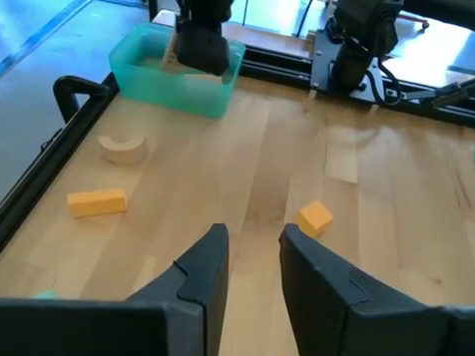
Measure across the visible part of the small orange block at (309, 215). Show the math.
Actual size ≈ 3.6 cm
Edge pixels: (302, 208), (324, 230)
Size in pixels = √((324 − 302)² + (230 − 208)²) = 31 px
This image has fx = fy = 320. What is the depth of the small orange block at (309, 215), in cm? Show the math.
Depth = focal length × actual size / size in pixels = 320 × 3.6 / 31 = 37.2 cm
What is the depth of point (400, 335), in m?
0.04
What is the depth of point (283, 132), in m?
0.51
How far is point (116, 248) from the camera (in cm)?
35.8
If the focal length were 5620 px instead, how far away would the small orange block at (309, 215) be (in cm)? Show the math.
Depth = focal length × actual size / size in pixels = 5620 × 3.6 / 31 = 652.6 cm
